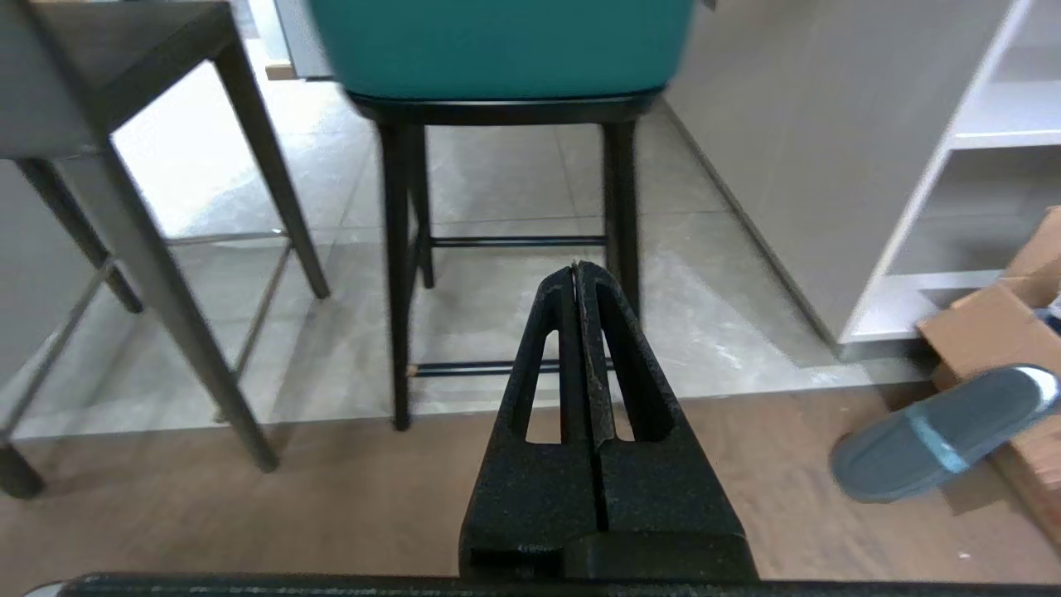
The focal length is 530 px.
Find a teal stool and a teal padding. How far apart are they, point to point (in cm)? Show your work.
Teal stool: pixel (454, 63), depth ≈ 49.8 cm
Teal padding: pixel (414, 48), depth ≈ 48.8 cm
Difference across the image ≈ 3.6 cm
Depth difference = 49.8 - 48.8 = 1.0 cm
Distance = sqrt(difference across the image^2 + depth difference^2) = sqrt(3.6^2 + 1.0^2) = 3.7 cm
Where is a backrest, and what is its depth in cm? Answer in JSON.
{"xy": [46, 129], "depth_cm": 46.9}
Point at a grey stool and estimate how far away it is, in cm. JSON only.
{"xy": [94, 56], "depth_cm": 55.5}
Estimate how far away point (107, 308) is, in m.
1.121
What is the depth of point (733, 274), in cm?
118.7
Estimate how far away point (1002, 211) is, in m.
1.121
